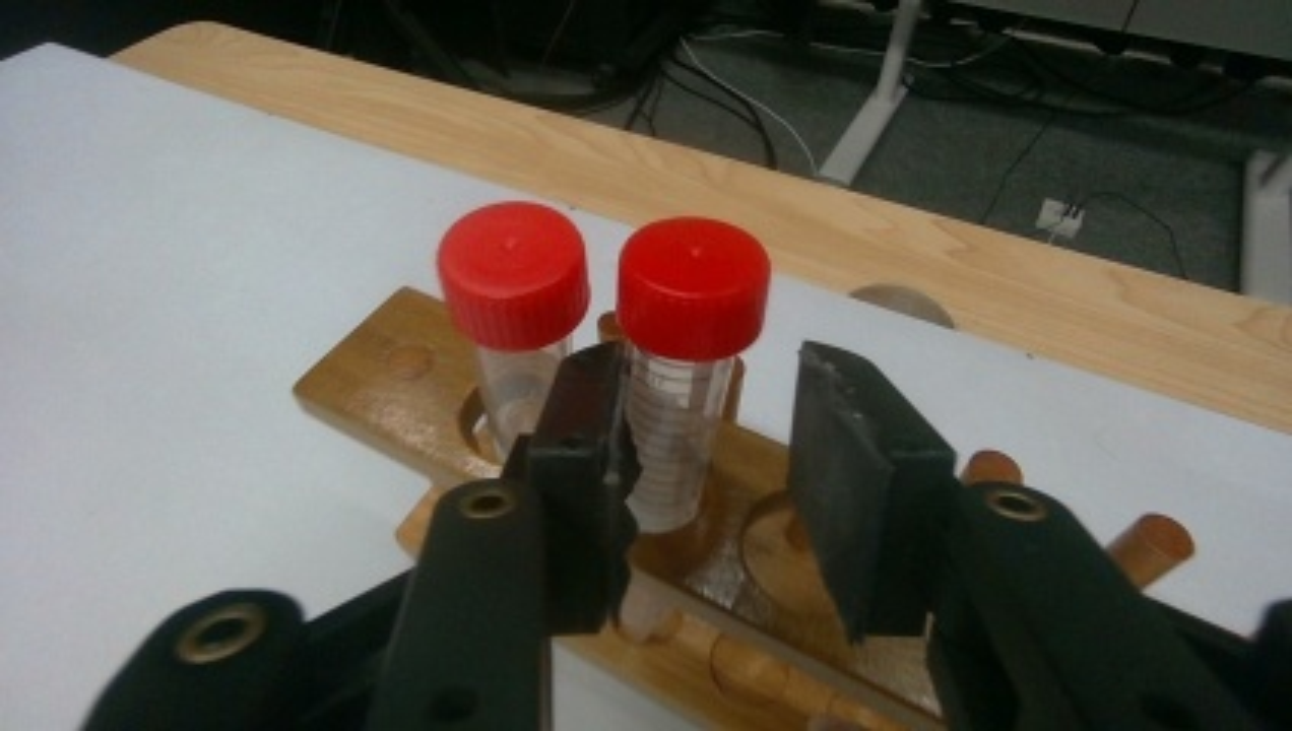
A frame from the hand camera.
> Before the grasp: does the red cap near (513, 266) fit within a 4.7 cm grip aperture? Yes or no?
yes
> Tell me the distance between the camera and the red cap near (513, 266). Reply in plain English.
The red cap near (513, 266) appears at a camera distance of 8.9 cm.
